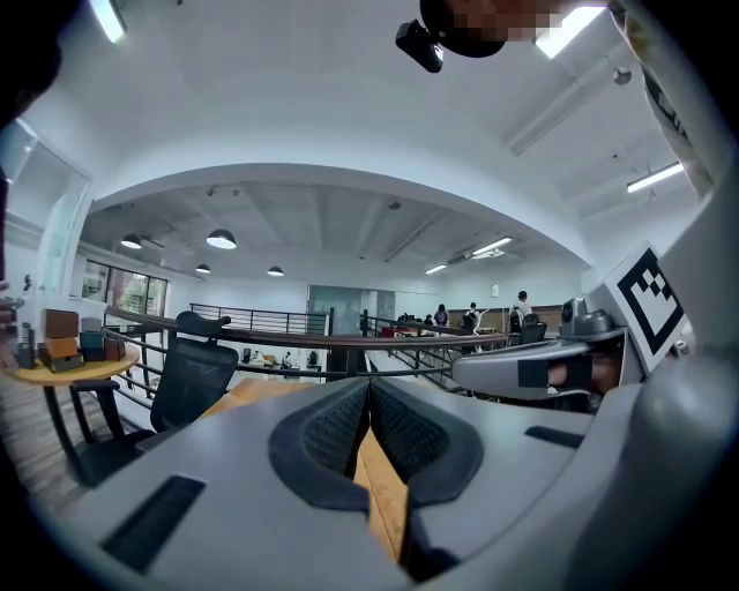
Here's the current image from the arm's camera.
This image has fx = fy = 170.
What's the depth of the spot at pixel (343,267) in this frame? 572.7 cm.
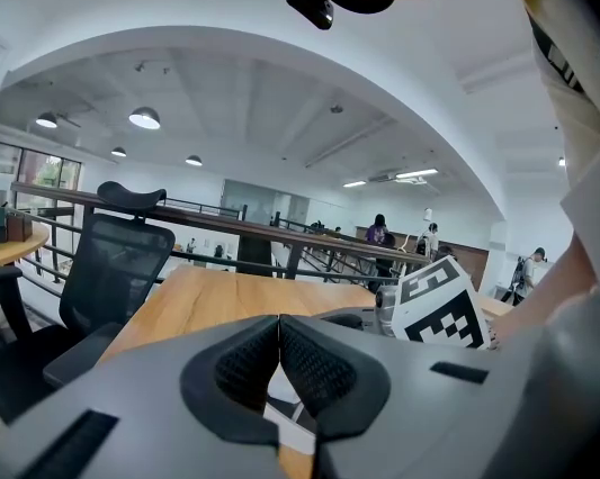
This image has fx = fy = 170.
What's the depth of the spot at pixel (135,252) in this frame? 52.3 cm.
